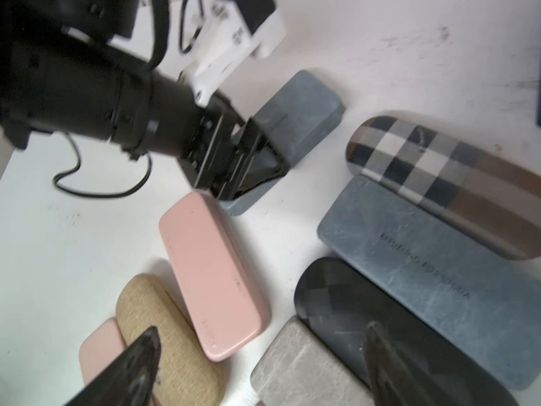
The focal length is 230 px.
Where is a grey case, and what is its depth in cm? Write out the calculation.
Pixel: (507, 319)
Edges: (415, 314), (473, 240)
Apparent size = sqrt((473 - 415)^2 + (314 - 240)^2) = 94 px
True size: about 6.5 cm
Distance from the camera = focal length * true size / apparent size = 230 * 6.5 / 94 = 15.9 cm
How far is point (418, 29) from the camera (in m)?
0.26
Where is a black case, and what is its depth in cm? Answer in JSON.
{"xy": [339, 301], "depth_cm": 18.7}
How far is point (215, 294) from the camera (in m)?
0.23
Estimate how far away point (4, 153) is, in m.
0.54
